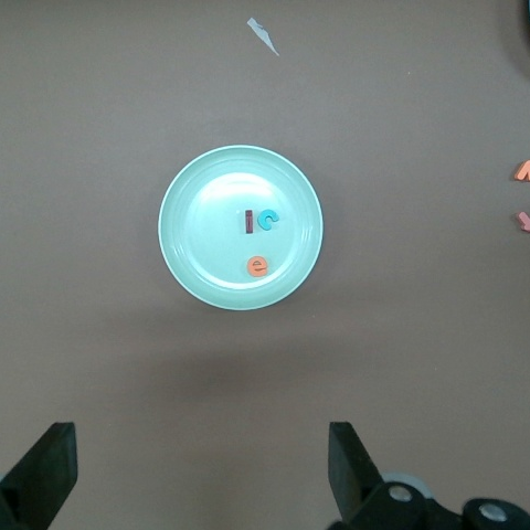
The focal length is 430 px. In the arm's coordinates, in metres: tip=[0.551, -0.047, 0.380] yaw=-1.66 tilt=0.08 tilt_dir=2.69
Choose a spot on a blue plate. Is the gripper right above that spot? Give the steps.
Blue plate: at (219, 260)
Where the gripper would land: (230, 271)
Offset right in the image ≈ -0.014 m
Offset up in the image ≈ 0.015 m
Image right, in the arm's axes = (cos(yaw), sin(yaw)) = (cos(-1.66), sin(-1.66)) = (-0.089, -0.996)
Image up, in the arm's axes = (-sin(yaw), cos(yaw)) = (0.996, -0.089)
Move = offset right × image right + offset up × image up = -0.014 × (-0.089, -0.996) + 0.015 × (0.996, -0.089) = (0.016, 0.013) m
Target = tip + move = (0.551, -0.047) + (0.016, 0.013) = (0.567, -0.034) m
Length of the move = √(0.016² + 0.013²) = 0.021 m
Lined up (within 0.02 m)? 0.021 ≥ 0.02, so no
